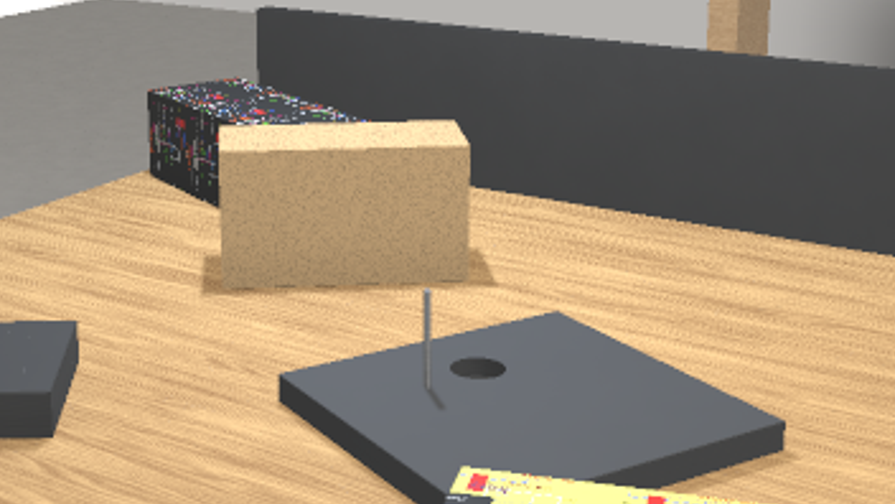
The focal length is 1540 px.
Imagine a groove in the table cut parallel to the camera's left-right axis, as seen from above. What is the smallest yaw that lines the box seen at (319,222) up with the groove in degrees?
About 8 degrees
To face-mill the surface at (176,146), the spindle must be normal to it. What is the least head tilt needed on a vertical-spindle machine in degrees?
About 90 degrees
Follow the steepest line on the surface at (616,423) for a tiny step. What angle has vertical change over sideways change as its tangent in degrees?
About 0 degrees
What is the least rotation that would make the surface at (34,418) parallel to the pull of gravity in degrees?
About 0 degrees
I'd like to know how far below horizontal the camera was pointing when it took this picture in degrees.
About 18 degrees
